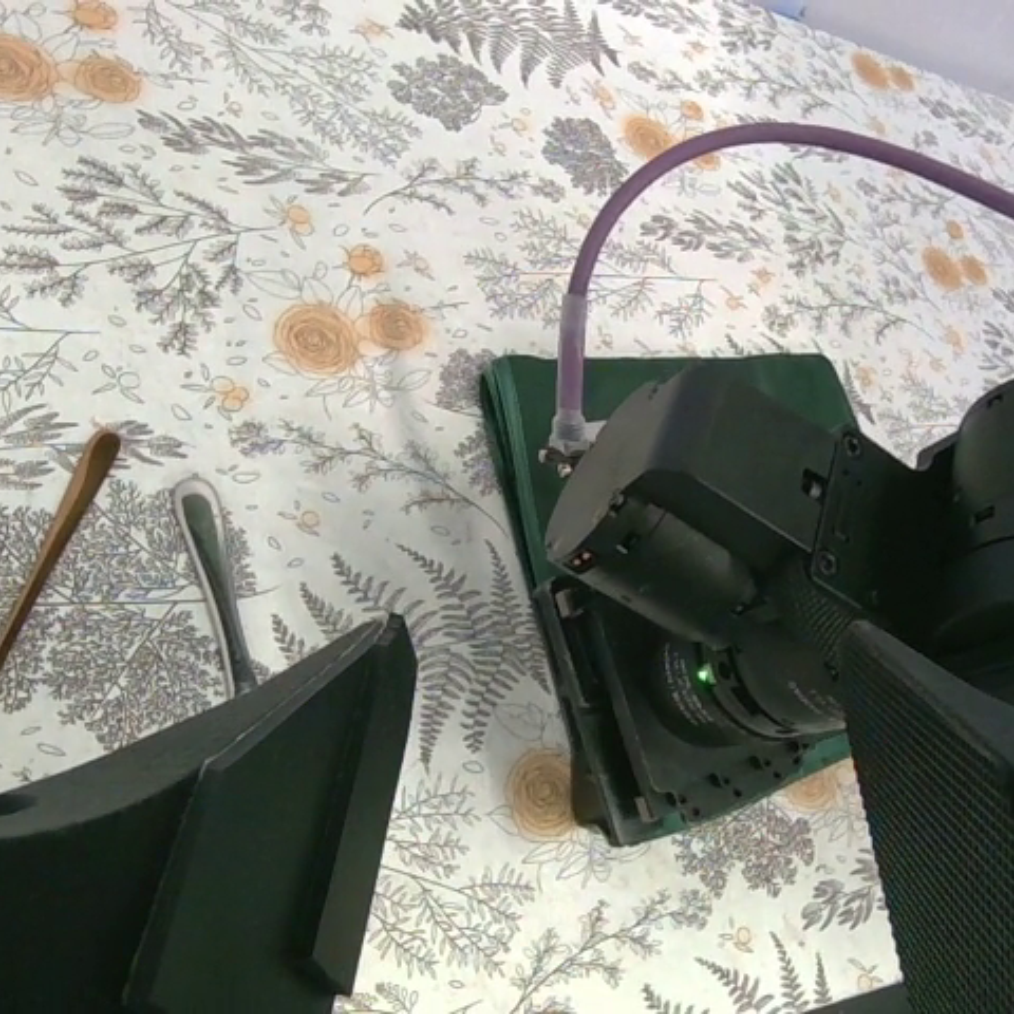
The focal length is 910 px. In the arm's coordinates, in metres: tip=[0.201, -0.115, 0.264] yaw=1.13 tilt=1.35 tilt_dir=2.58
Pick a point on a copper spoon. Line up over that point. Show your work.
Copper spoon: at (104, 444)
Spot straight below the gripper: (317, 813)
Offset right in the picture ≈ -0.105 m
Offset up in the picture ≈ 0.137 m
Picture right, in the arm's axes = (cos(yaw), sin(yaw)) = (cos(1.13), sin(1.13)) = (0.427, 0.904)
Picture up, in the arm's axes = (-sin(yaw), cos(yaw)) = (-0.904, 0.427)
Move = offset right · picture right + offset up · picture up = -0.105 · (0.427, 0.904) + 0.137 · (-0.904, 0.427) = (-0.169, -0.036) m
Goal = tip + move = (0.201, -0.115) + (-0.169, -0.036) = (0.032, -0.151) m
Length of the move = √((-0.169)² + (-0.036)²) = 0.173 m
Already lined up (within 0.02 m)? 0.173 ≥ 0.02, so no
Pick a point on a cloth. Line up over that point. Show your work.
Cloth: at (191, 222)
Spot straight below the gripper: (317, 813)
Offset right in the picture ≈ -0.096 m
Offset up in the picture ≈ 0.259 m
Picture right, in the arm's axes = (cos(yaw), sin(yaw)) = (cos(1.13), sin(1.13)) = (0.427, 0.904)
Picture up, in the arm's axes = (-sin(yaw), cos(yaw)) = (-0.904, 0.427)
Move = offset right · picture right + offset up · picture up = -0.096 · (0.427, 0.904) + 0.259 · (-0.904, 0.427) = (-0.275, 0.024) m
Goal = tip + move = (0.201, -0.115) + (-0.275, 0.024) = (-0.074, -0.091) m
Length of the move = √((-0.275)² + 0.024²) = 0.276 m
Already lined up (within 0.02 m)? 0.276 ≥ 0.02, so no
